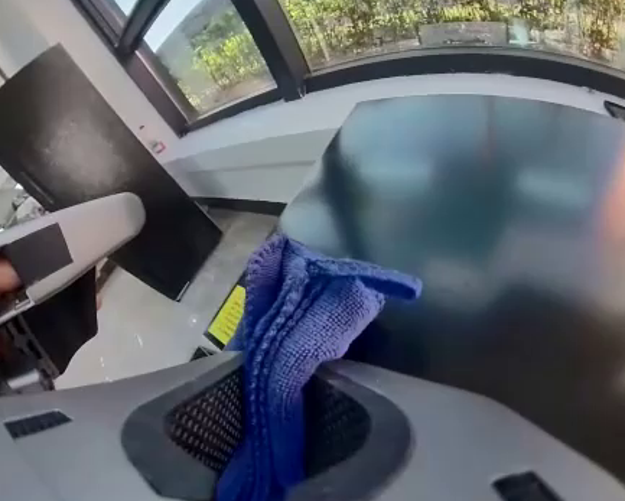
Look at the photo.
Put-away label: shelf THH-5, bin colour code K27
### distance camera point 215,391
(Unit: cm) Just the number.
7

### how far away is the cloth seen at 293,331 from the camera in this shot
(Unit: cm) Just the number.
8

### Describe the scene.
A wrist or gripper camera looks out over a dark, shiny surface in a bright room, with a crumpled blue cloth near the gripper. Large windows at the top show green plants outside. On the left are a dark panel and a pale, rounded piece of equipment.

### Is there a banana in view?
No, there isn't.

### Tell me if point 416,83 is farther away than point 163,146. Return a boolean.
false

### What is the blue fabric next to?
It is next to the large, dark, shiny surface.

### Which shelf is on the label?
The label gives shelf THH-5.

